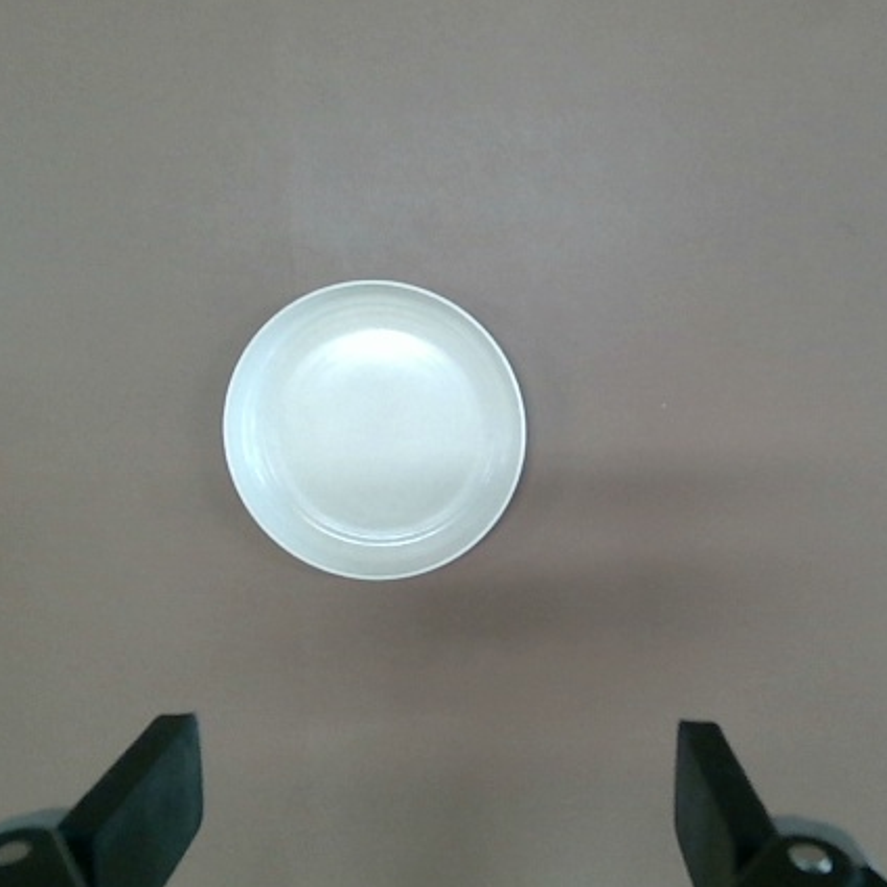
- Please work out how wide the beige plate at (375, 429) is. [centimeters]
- Looks like 20.0 centimeters.
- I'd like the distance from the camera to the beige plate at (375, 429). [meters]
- Depth: 0.551 meters.
